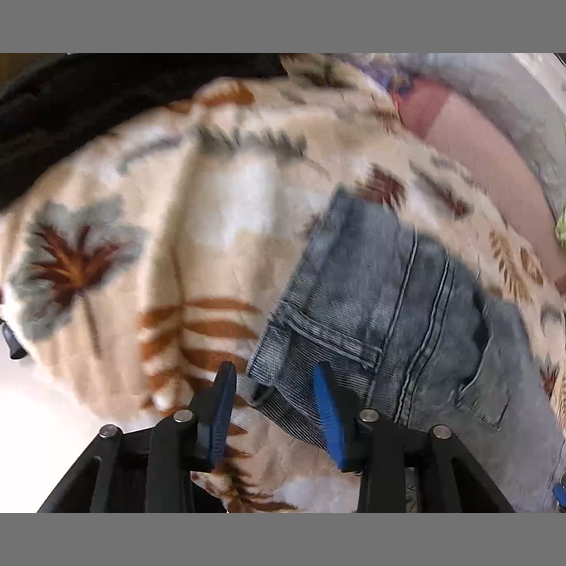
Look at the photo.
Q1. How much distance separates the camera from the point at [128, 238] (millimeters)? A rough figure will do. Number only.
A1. 152

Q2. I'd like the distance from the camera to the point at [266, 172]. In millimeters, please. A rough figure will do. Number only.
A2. 219

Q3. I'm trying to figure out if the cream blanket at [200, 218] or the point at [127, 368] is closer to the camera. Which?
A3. point at [127, 368]

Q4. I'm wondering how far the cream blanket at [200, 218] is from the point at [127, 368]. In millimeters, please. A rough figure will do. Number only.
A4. 116

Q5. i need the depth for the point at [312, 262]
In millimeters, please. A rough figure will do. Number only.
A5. 174

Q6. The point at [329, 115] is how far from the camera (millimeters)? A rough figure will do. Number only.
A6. 263

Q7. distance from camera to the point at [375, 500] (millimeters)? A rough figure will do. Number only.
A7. 40

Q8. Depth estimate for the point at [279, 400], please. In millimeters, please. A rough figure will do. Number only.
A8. 134

